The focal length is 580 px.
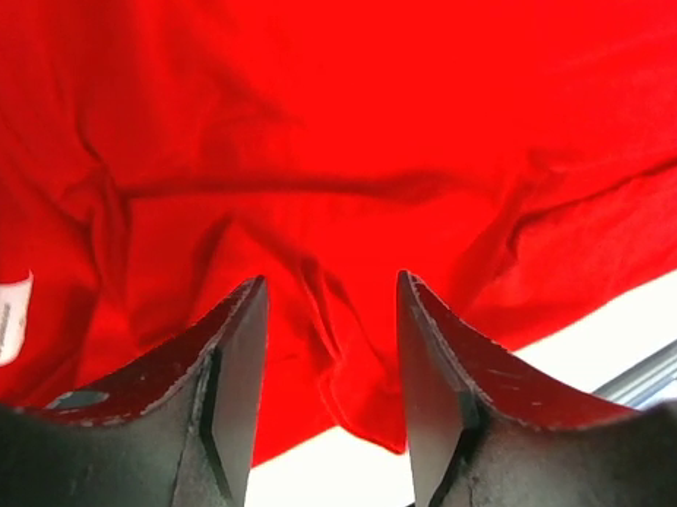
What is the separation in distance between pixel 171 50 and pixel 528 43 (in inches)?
5.51

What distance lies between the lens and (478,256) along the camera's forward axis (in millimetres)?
266

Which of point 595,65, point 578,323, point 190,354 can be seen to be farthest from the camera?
point 578,323

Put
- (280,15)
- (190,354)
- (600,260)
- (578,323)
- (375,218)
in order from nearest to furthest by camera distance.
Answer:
1. (190,354)
2. (280,15)
3. (375,218)
4. (600,260)
5. (578,323)

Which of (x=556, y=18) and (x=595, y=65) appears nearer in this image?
(x=556, y=18)

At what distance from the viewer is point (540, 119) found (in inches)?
9.65

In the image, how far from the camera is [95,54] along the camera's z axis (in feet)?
0.402

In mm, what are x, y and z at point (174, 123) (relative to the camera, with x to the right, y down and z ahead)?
(-41, -32, 140)

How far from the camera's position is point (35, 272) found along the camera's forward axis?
0.146m

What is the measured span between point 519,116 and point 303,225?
0.109 metres

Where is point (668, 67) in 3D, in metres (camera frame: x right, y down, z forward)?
(0.172, -0.097, 0.292)

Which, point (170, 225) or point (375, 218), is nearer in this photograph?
point (170, 225)

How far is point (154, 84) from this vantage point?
0.436 feet

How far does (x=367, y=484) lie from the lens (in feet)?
1.205

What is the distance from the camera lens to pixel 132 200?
0.471 feet

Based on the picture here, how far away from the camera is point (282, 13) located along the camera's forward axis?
143 mm

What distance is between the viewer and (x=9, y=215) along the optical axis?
0.440 feet

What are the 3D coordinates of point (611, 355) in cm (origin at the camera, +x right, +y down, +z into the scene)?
(25.4, 9.5, 53.8)

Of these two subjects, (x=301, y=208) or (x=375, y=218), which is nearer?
(x=301, y=208)

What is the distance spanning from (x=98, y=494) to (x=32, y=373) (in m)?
0.130

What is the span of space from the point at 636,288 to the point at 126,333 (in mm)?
432

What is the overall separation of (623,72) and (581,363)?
0.297m

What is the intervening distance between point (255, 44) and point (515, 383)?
105 mm
